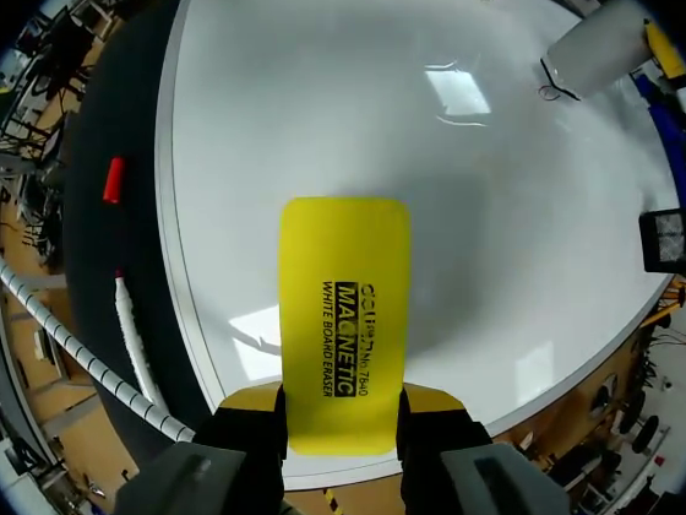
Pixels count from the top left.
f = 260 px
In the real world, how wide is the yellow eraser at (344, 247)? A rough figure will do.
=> To fit around the yellow eraser at (344, 247), the fingers should spread 43 millimeters.
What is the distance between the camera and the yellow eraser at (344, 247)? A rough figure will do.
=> The z-distance from the camera to the yellow eraser at (344, 247) is 85 millimeters.
